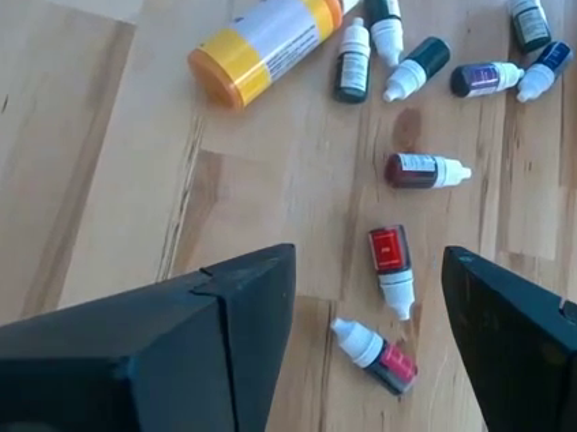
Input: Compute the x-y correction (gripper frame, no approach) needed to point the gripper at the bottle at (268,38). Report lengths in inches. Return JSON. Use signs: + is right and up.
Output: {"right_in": -1.6, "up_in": 1.9}
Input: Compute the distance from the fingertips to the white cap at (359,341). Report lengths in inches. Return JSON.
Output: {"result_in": 4.7}
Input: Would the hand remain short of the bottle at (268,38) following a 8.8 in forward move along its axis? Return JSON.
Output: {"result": false}
